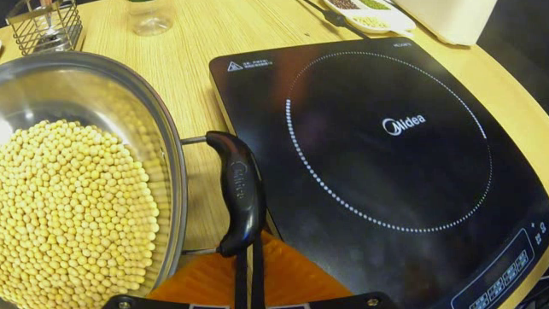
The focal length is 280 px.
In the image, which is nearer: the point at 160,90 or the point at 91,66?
the point at 91,66

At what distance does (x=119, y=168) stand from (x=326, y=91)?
170 mm

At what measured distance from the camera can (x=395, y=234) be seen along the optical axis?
0.146 metres

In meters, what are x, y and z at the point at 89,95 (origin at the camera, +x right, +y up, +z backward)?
(-0.143, 0.047, -0.171)

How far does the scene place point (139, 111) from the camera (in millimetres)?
161

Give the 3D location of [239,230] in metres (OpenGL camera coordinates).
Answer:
(-0.013, -0.036, -0.109)

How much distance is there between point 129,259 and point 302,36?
1.163 feet

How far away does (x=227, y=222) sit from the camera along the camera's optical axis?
0.184 metres

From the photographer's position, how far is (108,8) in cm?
34.6

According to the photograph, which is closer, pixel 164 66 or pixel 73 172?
pixel 73 172

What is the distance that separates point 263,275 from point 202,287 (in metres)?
0.023

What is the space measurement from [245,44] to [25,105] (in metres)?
0.262

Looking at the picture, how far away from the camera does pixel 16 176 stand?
14.2 cm

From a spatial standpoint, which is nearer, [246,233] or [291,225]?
[246,233]

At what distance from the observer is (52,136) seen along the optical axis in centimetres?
17.0

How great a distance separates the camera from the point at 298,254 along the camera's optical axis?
113mm

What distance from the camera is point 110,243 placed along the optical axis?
0.484 ft
